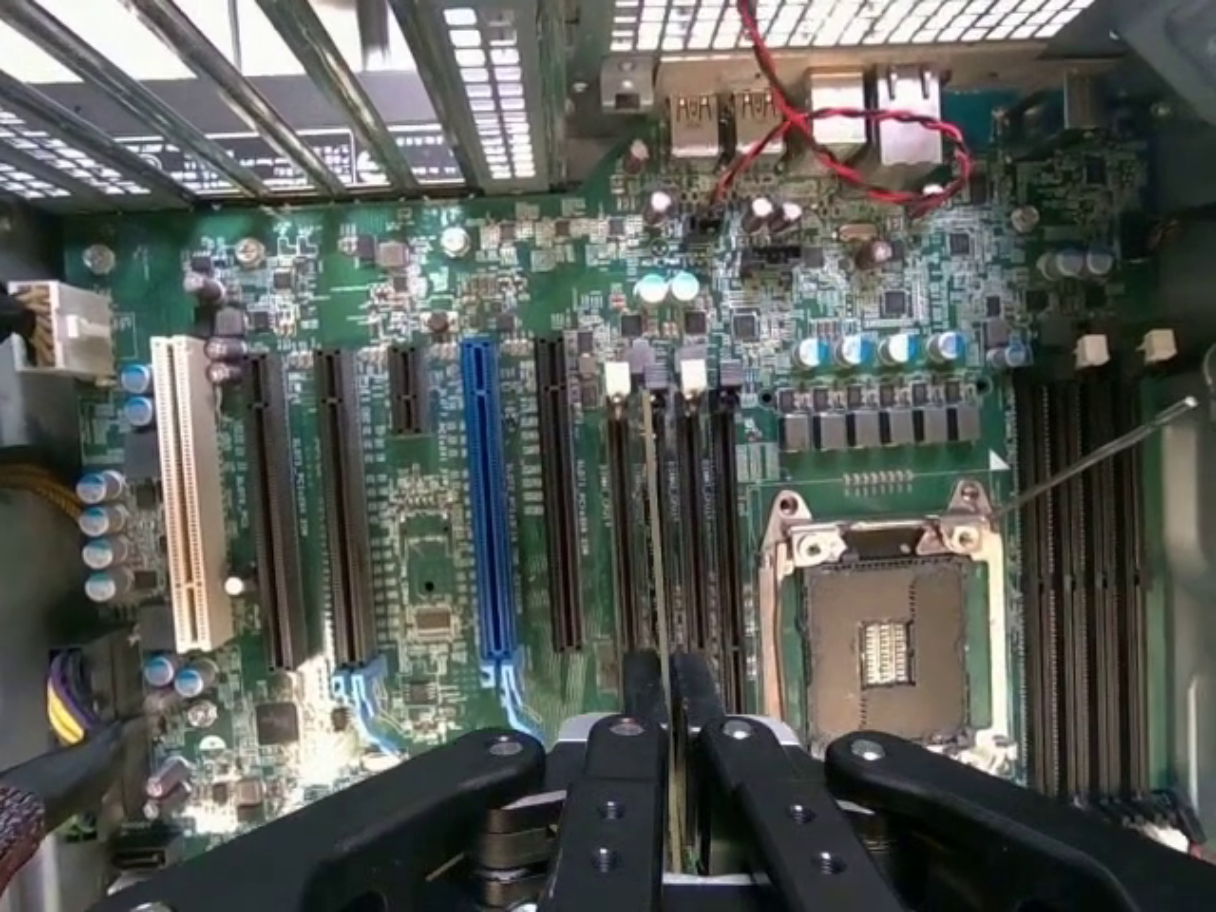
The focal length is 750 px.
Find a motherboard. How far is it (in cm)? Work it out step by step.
Location: (449, 455)
Endpoints: (100, 514), (1020, 433)
Size in pixels = sqrt((1020 - 100)**2 + (514 - 433)**2) = 924 px
Actual size ~ 27.1 cm
Distance from the camera = focal length * actual size / size in pixels = 750 * 27.1 / 924 = 22.0 cm
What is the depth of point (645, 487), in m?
0.221
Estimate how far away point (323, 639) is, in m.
0.220
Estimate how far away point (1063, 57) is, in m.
0.195
